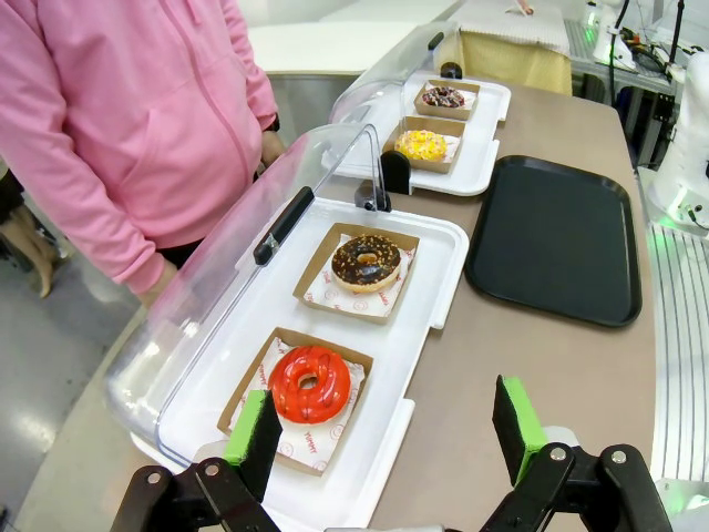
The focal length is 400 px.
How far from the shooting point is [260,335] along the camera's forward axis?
20.08 inches

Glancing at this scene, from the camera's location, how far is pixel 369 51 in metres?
0.962

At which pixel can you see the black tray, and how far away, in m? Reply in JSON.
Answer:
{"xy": [556, 235], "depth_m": 0.571}

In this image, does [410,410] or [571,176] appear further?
[571,176]

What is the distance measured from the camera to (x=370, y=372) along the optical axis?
0.460 metres

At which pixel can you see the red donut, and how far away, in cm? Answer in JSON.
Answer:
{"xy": [308, 384], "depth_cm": 44.5}

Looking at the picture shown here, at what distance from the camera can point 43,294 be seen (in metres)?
1.974

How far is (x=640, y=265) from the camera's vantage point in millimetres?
522

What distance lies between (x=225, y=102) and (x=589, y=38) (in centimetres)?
155.4

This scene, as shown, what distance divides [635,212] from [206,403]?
74.7cm

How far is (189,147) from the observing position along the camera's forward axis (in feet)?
1.722

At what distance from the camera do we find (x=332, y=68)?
0.901m

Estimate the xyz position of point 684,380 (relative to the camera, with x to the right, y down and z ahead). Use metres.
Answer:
(0.481, 0.141, 0.450)

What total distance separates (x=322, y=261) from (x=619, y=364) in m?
0.425

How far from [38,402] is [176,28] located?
2006 millimetres

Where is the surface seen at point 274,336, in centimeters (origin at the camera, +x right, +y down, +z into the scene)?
(-10.7, 6.0, 47.4)

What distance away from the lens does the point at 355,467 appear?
1.282 ft

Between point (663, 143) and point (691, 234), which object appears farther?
point (663, 143)

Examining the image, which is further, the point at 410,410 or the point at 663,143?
the point at 663,143
